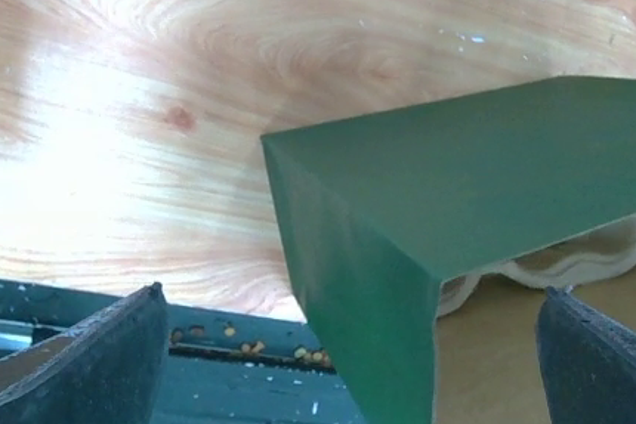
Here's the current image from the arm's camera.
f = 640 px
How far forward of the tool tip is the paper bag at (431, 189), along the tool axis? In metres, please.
Roughly 0.074 m.

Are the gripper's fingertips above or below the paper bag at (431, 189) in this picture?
The gripper's fingertips appear below the paper bag at (431, 189) in the picture.

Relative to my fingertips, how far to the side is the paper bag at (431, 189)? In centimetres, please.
Close to 2.7 cm to the right.

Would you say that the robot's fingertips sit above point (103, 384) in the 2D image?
Yes.

